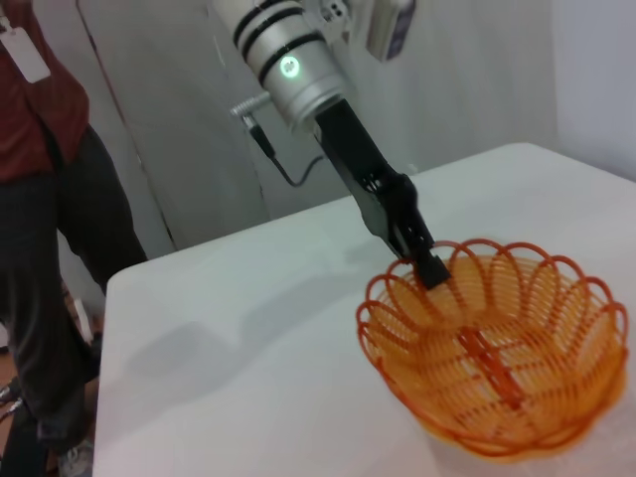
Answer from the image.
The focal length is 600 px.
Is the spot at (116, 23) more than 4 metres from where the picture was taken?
No.
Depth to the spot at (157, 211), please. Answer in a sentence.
Its depth is about 2.15 metres.
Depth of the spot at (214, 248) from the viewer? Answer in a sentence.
I'd estimate 0.78 metres.
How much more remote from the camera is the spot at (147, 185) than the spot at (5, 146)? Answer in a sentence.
The spot at (147, 185) sits 0.94 metres further back.
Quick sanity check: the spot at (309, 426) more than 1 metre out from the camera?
No.
